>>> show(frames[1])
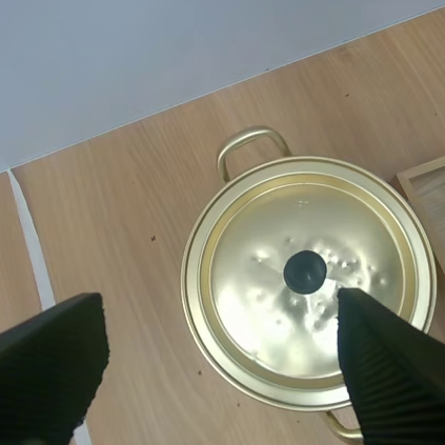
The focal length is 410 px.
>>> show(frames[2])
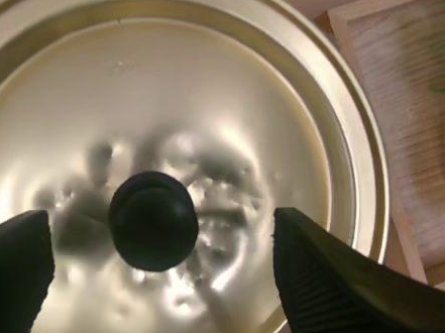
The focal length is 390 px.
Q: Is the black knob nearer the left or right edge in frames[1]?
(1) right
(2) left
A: 1
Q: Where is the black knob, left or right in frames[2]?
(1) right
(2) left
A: 2
